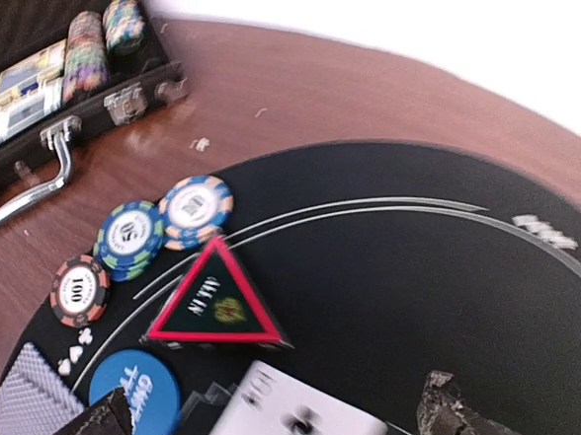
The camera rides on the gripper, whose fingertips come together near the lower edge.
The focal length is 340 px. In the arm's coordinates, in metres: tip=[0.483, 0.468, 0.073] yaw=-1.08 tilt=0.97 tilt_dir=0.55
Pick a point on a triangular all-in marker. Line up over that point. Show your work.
Triangular all-in marker: pixel (215, 306)
Where the gripper would land: (283, 414)
Gap right in the image ~ -0.030 m
Gap up in the image ~ 0.049 m
Image right, in the arm's axes = (cos(yaw), sin(yaw)) = (cos(-1.08), sin(-1.08)) = (0.471, -0.882)
Image up, in the arm's axes = (-sin(yaw), cos(yaw)) = (0.882, 0.471)
Move = gap right * image right + gap up * image up = -0.030 * (0.471, -0.882) + 0.049 * (0.882, 0.471) = (0.029, 0.050) m
Goal = tip + move = (0.483, 0.468) + (0.029, 0.050) = (0.512, 0.518) m
Distance to move = sqrt(0.029**2 + 0.050**2) = 0.058 m
Lined up to begin with (within 0.02 m)? 0.058 >= 0.02, so no
